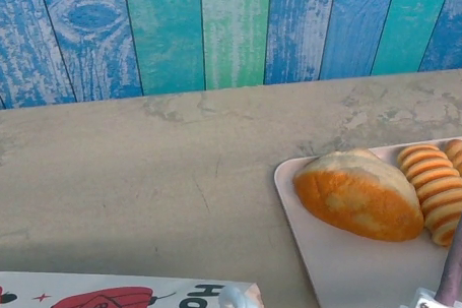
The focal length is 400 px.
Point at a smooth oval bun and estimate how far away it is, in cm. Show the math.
Position in the image: (350, 189)
Opposite edges: (300, 170), (420, 212)
Apparent span = sqrt((420 - 300)**2 + (212 - 170)**2) = 127 px
True span ~ 14.0 cm
Distance = focal length * true span / apparent span = 400 * 14.0 / 127 = 44.1 cm
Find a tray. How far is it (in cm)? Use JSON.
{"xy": [359, 275], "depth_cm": 40.9}
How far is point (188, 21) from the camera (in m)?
0.539
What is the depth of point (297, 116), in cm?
57.8
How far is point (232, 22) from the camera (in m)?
0.555
